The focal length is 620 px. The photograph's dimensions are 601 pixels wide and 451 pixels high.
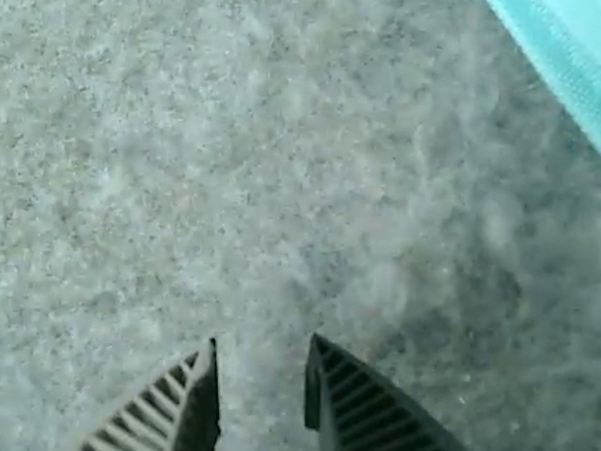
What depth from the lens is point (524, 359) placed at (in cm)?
13.8

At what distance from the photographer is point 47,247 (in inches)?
6.77

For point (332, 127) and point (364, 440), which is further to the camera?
point (332, 127)

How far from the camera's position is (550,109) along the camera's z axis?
152 millimetres

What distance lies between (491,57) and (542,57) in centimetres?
1.2

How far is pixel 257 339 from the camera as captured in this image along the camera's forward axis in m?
0.15

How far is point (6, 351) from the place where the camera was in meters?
0.17

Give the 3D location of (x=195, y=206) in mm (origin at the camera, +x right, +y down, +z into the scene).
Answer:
(-28, -5, 166)

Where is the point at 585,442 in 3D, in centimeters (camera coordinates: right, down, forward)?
(6.0, 4.5, 13.1)

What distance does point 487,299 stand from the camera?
14.3 cm

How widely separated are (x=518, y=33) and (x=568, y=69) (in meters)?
0.01

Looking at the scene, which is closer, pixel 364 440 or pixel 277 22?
pixel 364 440

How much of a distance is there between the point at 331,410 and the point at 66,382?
0.09 m

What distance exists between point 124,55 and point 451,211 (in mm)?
105

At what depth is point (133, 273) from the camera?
0.16m

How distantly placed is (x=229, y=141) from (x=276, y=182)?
0.061 ft

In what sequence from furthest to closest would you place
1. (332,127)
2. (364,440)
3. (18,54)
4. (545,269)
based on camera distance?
(18,54)
(332,127)
(545,269)
(364,440)

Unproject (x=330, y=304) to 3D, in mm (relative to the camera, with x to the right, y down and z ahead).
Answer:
(7, 19, 151)

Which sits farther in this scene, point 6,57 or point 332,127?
point 6,57

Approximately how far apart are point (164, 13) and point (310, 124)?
2.35 inches

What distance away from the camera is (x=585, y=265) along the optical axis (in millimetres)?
140

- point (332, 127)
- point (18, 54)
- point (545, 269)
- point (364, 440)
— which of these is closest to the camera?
point (364, 440)

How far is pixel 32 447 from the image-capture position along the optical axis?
15.7 cm
